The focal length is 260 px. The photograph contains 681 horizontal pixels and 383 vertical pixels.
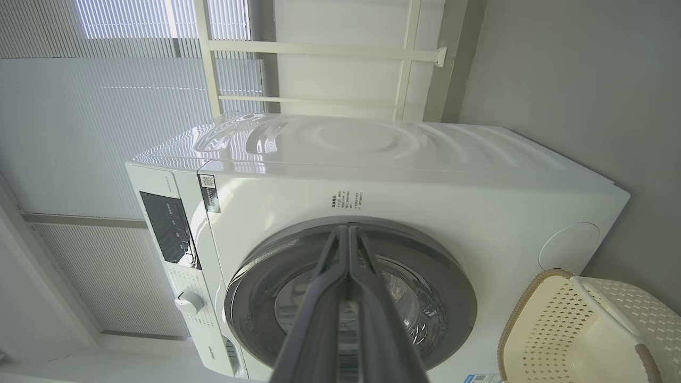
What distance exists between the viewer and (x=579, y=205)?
0.387 m

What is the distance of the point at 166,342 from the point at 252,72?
82.89 inches

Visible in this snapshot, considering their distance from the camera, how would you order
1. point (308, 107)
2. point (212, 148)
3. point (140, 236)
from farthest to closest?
point (140, 236) > point (308, 107) > point (212, 148)

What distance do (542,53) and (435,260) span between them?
600mm

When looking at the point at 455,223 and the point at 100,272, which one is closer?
the point at 455,223

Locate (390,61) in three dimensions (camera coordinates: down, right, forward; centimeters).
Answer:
(-52.3, 19.4, 106.2)

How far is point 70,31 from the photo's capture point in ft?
3.665

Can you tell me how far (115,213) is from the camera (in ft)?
4.942

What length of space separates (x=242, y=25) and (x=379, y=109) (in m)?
0.684

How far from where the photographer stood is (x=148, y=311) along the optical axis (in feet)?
6.009

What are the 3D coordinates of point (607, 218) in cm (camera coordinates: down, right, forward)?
(4.7, 41.6, 39.8)

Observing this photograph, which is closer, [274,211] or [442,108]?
[274,211]

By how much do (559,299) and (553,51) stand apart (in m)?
0.536

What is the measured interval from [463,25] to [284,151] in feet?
2.655

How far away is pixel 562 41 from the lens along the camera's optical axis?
0.555 m

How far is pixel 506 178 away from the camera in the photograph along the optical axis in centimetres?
39.4

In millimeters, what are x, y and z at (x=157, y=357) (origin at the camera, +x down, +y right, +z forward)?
(1238, -1369, 1833)

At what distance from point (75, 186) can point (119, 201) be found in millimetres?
268

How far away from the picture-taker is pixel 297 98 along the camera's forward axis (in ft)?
3.749

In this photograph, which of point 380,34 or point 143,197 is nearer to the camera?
point 143,197

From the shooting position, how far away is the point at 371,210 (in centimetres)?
40.1

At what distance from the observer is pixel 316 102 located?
3.747 feet

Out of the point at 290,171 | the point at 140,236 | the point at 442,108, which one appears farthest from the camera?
the point at 140,236
